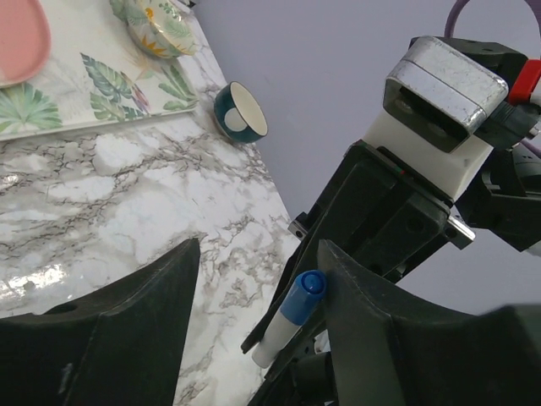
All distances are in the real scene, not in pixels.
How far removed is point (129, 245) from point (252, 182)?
33.2 centimetres

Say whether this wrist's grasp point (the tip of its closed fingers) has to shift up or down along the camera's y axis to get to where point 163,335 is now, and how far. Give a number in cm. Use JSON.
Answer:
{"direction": "down", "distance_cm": 2.0}

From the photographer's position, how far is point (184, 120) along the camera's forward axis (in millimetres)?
530

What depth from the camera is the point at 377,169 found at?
0.547ft

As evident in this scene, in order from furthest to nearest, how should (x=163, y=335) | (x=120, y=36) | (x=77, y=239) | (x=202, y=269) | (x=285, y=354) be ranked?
(x=120, y=36), (x=202, y=269), (x=77, y=239), (x=285, y=354), (x=163, y=335)

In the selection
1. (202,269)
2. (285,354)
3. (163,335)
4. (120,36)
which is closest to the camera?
(163,335)

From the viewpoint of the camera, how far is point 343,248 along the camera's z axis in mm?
179

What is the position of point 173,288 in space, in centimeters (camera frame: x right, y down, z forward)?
(-3.3, 2.7, 11.1)

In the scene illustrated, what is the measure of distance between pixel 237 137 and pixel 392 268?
47.7cm

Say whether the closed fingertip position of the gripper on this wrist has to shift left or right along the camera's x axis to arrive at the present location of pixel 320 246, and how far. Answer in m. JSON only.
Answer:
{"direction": "right", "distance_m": 0.027}

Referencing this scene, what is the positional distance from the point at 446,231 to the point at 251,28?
2.413 feet

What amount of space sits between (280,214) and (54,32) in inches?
18.26

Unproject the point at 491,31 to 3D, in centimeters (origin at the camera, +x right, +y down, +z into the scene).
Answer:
(38.9, -31.1, 58.1)

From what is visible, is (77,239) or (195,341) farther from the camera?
(195,341)

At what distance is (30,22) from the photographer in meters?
0.328

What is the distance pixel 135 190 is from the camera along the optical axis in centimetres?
38.0

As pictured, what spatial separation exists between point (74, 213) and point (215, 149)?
303 millimetres

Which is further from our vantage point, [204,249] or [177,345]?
[204,249]

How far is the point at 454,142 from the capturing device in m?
0.144

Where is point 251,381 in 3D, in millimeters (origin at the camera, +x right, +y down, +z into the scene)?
(-26, 217, 409)

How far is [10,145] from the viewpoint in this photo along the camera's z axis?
28.0 cm

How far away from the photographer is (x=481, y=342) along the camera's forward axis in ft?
0.129

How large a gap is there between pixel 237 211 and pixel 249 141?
0.147m

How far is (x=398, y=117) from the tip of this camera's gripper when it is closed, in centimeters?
9.3

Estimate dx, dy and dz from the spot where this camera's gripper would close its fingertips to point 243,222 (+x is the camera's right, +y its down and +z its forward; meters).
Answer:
(-0.042, 0.008, 0.403)

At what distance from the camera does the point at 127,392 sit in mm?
77

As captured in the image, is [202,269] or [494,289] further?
[494,289]
